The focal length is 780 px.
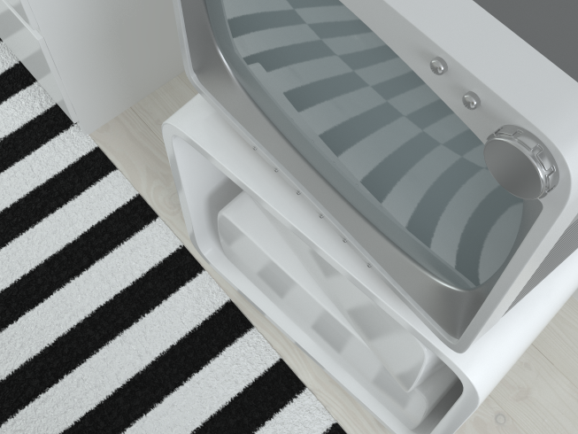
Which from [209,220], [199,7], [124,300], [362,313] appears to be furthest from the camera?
[124,300]

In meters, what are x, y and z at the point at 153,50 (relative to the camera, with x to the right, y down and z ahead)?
(-0.24, -0.29, 1.38)

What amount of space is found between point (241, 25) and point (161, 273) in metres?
0.69

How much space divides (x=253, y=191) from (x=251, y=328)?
47cm

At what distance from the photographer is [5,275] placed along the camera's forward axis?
1.30 meters

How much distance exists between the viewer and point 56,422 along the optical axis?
1.19m

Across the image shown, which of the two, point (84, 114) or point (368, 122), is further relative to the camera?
point (84, 114)

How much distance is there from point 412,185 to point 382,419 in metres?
0.58

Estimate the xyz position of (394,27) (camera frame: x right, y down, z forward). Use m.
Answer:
(0.06, -0.12, 0.47)

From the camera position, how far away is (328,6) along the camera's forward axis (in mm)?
560

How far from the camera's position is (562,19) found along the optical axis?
46 cm

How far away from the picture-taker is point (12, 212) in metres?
1.35

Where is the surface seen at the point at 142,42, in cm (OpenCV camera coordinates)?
(-25, -30, 134)

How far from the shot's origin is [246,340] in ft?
4.10

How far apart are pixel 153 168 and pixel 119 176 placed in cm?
6

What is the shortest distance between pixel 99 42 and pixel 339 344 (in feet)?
2.05

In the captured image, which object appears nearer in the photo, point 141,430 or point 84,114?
point 141,430

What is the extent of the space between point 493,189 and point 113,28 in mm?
883

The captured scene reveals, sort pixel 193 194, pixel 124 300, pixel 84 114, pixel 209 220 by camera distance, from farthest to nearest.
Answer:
pixel 84 114
pixel 124 300
pixel 209 220
pixel 193 194

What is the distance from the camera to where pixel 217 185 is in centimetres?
110

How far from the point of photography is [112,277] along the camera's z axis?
1296mm

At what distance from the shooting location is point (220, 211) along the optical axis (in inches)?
41.8

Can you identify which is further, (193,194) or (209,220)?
(209,220)
